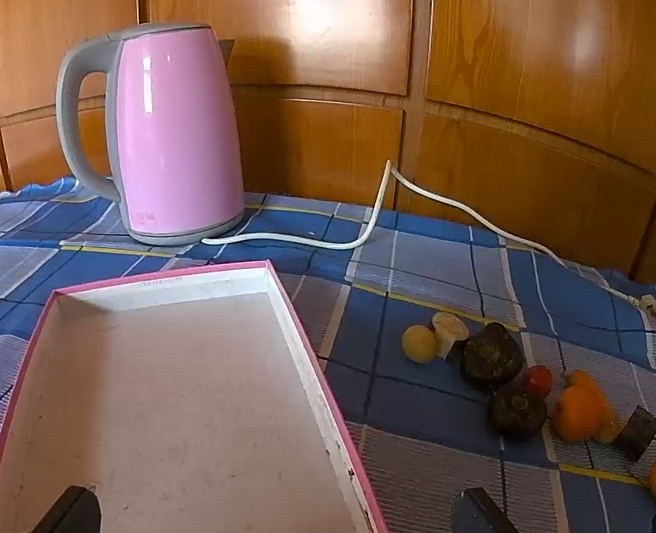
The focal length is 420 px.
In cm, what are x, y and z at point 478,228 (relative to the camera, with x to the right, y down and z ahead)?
(19.6, -5.7, 52.8)

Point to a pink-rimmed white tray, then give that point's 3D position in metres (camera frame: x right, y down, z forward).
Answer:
(141, 291), at (-0.151, 0.016, 0.321)

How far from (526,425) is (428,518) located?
0.314 feet

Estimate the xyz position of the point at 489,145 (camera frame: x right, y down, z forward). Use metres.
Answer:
(0.215, -0.169, 0.519)

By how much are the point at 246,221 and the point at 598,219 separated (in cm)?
48.6

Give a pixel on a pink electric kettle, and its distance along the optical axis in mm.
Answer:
[175, 134], 391 mm

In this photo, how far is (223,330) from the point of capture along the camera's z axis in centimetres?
30.7

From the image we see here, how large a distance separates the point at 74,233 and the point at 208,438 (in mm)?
391

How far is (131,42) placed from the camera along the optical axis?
342 millimetres

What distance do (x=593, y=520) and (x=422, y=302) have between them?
236mm

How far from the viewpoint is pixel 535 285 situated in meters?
0.44

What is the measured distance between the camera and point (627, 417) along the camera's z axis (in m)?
0.28

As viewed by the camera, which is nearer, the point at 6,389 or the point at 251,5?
the point at 6,389

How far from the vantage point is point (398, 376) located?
0.29m

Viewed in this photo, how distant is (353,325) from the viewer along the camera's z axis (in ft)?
1.09

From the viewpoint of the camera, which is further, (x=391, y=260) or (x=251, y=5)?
(x=251, y=5)

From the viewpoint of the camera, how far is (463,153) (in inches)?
20.95

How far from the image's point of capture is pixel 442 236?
1.669ft

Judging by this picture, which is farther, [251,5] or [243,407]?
[251,5]
